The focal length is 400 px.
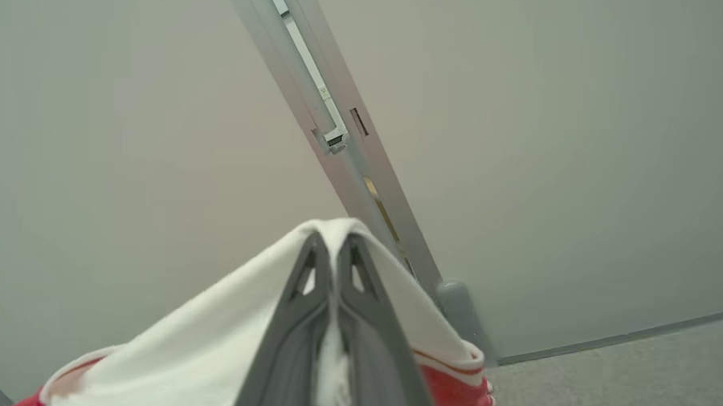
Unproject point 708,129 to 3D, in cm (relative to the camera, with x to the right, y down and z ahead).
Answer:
(34.5, -7.3, 42.3)

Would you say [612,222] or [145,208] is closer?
[612,222]

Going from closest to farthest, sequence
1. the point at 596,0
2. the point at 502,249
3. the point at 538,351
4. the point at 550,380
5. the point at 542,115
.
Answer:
the point at 550,380
the point at 596,0
the point at 542,115
the point at 502,249
the point at 538,351

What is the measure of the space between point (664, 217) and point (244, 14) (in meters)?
0.518

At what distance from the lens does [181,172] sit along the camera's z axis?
20.52 inches

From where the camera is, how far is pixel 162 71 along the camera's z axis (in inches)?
18.28

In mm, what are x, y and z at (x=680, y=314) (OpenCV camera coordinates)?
(397, 140, 521)

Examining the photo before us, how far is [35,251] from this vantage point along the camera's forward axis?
61.5cm

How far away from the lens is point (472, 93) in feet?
1.435

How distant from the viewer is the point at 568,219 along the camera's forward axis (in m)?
0.486

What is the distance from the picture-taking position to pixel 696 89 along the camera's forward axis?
16.10 inches

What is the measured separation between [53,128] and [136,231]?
0.185 meters

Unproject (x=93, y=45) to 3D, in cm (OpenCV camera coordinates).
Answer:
(-33.1, -19.7, 45.7)

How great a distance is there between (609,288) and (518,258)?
117 mm

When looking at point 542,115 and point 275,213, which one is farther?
point 275,213

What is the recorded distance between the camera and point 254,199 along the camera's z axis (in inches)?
20.75

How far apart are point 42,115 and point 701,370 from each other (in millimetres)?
715

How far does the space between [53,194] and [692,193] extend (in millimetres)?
837

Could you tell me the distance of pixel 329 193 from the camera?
0.512m

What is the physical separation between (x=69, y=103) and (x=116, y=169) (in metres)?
0.105

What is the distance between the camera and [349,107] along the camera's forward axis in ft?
1.511

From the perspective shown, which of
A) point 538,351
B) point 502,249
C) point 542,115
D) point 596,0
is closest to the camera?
point 596,0
